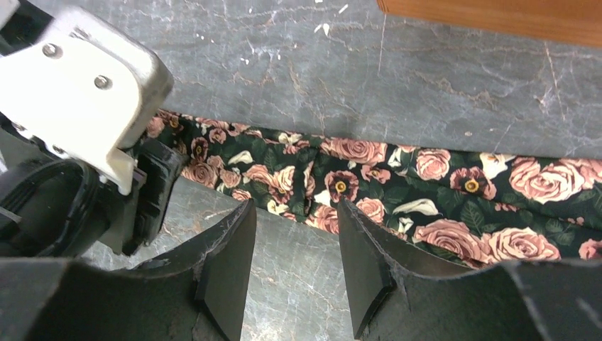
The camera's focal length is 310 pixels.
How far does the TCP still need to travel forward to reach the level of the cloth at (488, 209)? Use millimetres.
Approximately 7 mm

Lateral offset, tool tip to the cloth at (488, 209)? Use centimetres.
Right by 10.4 cm

